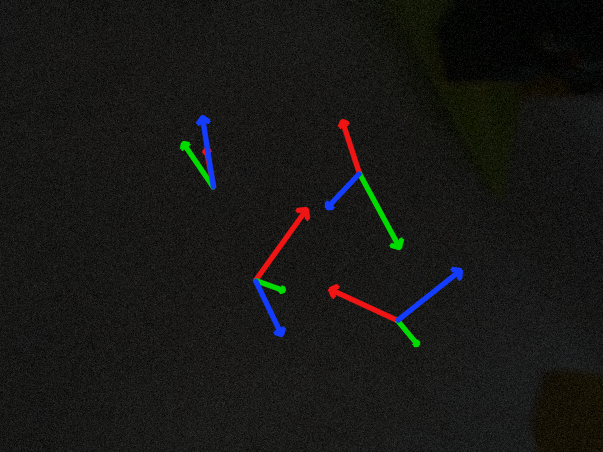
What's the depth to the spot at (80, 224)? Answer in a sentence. Along the camera's viewing axis, the spot at (80, 224) is 23.2 centimeters out.
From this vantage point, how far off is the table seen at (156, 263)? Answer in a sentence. Measured from the camera, the table seen at (156, 263) is 24.2 centimeters away.
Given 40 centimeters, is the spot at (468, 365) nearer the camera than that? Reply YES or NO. YES
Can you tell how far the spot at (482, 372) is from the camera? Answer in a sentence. Measured from the camera, the spot at (482, 372) is 30.5 centimeters away.
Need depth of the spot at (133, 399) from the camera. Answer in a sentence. The camera sees the spot at (133, 399) at a depth of 21.9 centimeters.
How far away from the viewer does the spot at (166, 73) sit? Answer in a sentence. From the lens, the spot at (166, 73) is about 27.8 centimeters away.
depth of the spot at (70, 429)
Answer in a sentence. The spot at (70, 429) lies at roughly 20.4 centimeters from the camera.
